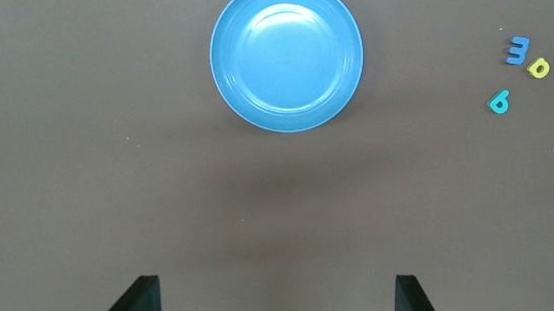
Distance from the fingertips to the blue plate at column 286, row 46: 40.6 centimeters.
